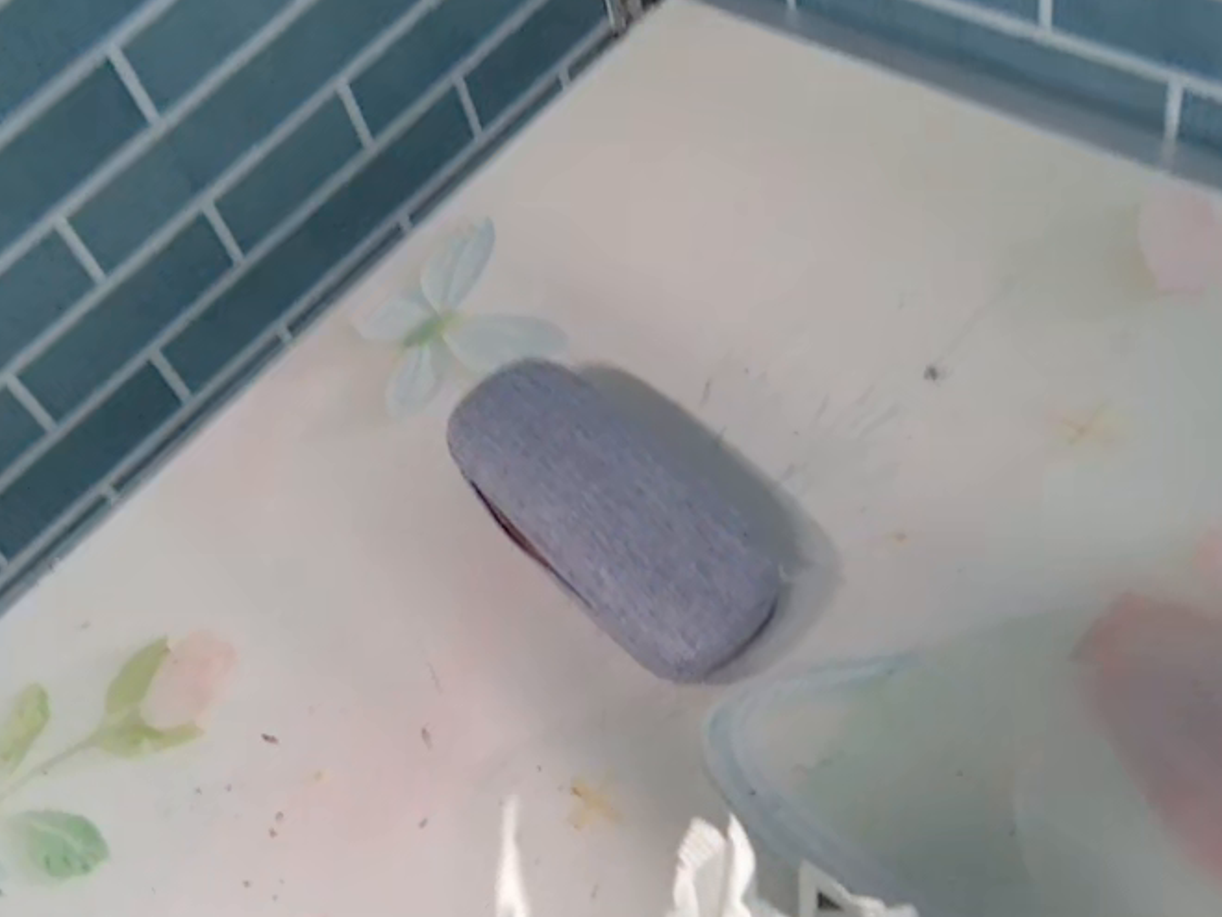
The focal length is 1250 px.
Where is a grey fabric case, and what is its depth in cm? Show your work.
Pixel: (641, 536)
Edges: (554, 573), (677, 450)
Size in the image = √((677 - 554)² + (573 - 450)²) = 174 px
Real size ≈ 6.1 cm
Distance = focal length · real size / size in the image = 1250 · 6.1 / 174 = 43.8 cm
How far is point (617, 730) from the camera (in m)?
0.449
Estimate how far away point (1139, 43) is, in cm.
51.8
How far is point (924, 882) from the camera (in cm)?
39.1
